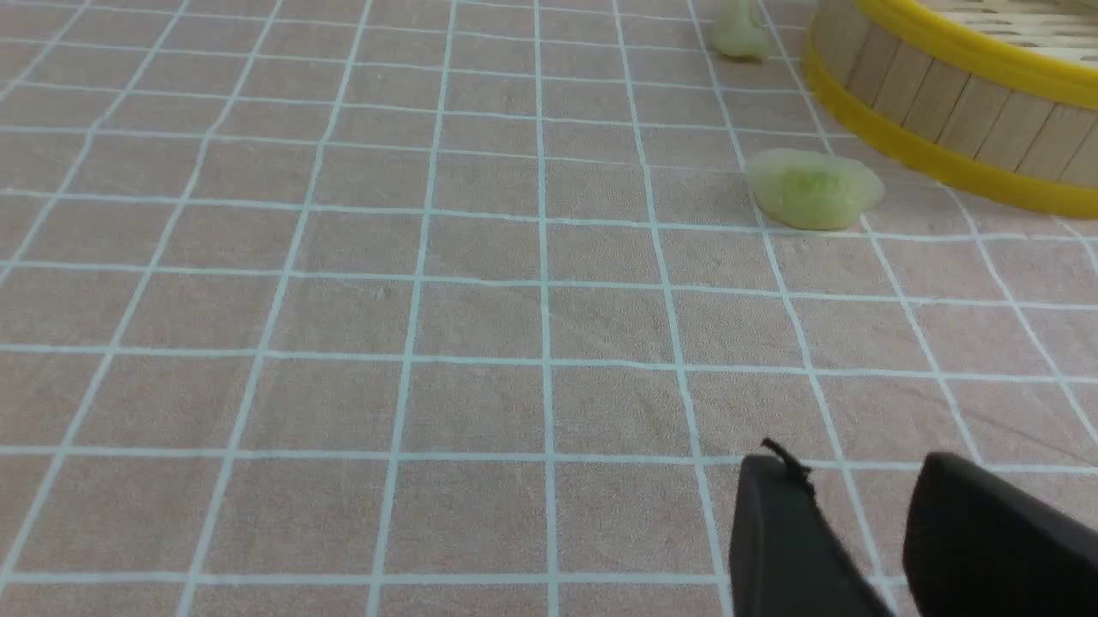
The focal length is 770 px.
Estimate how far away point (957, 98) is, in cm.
34.4
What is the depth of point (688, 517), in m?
0.23
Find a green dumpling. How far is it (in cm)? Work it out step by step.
Pixel: (813, 187)
Endpoints: (750, 184), (881, 198)
Apparent size = √((881 − 750)² + (198 − 184)²) = 132 px
Real size ≈ 6.1 cm
Distance from the camera = focal length × real size ÷ apparent size = 770 × 6.1 ÷ 132 = 35.6 cm
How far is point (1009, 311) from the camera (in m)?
0.31
